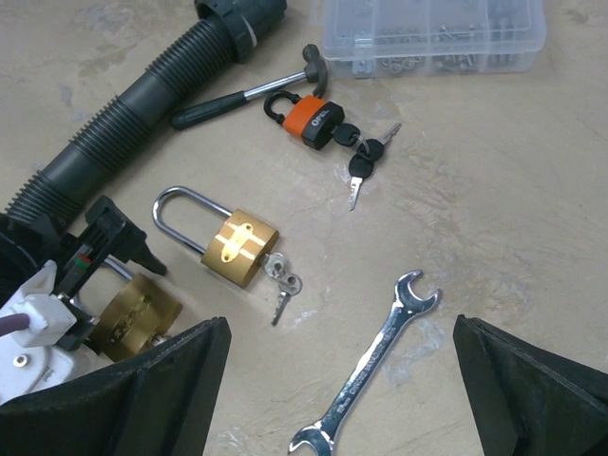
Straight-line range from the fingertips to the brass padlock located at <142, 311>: 258mm.
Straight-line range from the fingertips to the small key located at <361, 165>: 252mm.
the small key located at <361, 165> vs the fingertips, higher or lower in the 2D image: Higher.
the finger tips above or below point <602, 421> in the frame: Above.
